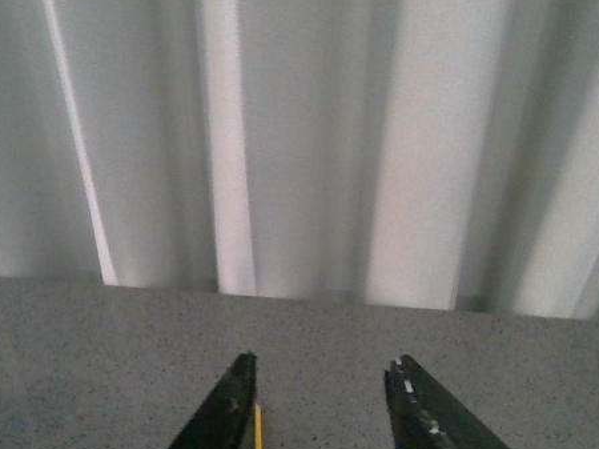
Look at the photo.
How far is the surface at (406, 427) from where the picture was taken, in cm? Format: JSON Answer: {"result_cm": 8.6}
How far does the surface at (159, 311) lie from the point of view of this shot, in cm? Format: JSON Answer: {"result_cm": 54.0}
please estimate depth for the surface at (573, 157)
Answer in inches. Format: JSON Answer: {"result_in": 19.3}
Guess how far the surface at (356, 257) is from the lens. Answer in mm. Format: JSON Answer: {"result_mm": 569}
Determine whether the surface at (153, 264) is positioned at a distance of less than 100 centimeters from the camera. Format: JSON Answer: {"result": true}
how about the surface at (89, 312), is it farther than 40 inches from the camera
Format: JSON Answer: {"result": false}
